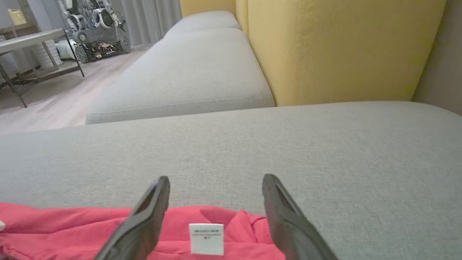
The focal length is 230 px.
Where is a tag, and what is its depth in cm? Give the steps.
Pixel: (206, 239)
Endpoints: (190, 239), (223, 239)
Span in pixels = 223 - 190 = 33 px
True span ~ 2.6 cm
Depth = focal length * true span / span in pixels = 230 * 2.6 / 33 = 18.1 cm
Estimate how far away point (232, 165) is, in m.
0.306
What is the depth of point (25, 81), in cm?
224.3
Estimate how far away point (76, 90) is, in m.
2.030
